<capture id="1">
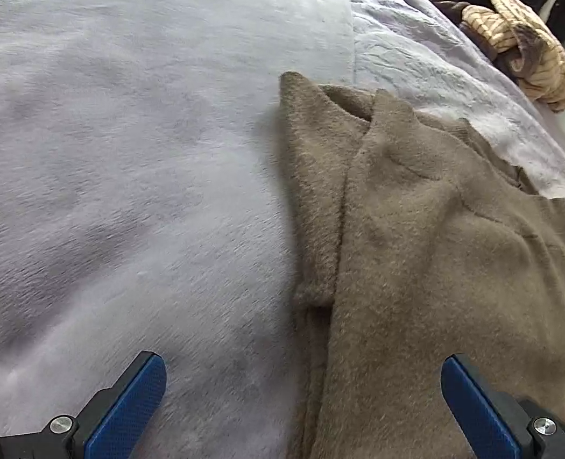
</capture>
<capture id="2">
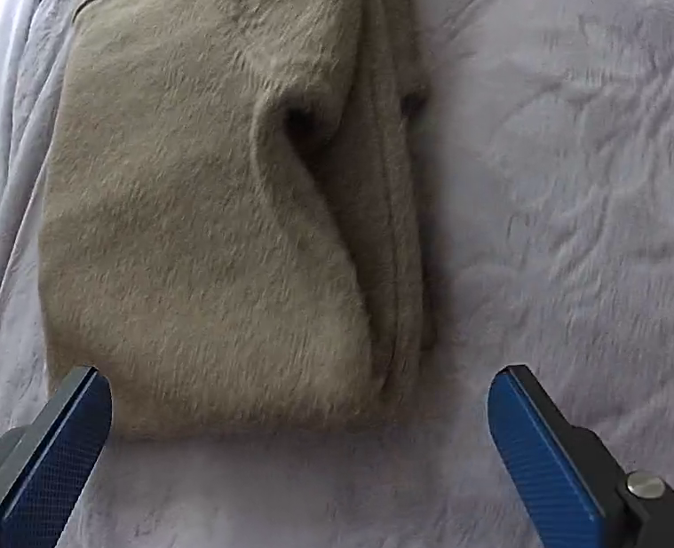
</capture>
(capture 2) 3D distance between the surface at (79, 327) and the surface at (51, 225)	64 mm
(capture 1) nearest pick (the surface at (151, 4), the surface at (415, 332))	The surface at (415, 332)
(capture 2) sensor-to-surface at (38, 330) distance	335 mm
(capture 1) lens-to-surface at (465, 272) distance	191 mm
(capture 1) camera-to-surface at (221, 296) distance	134 mm
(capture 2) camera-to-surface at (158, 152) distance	213 mm
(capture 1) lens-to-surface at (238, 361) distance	127 mm
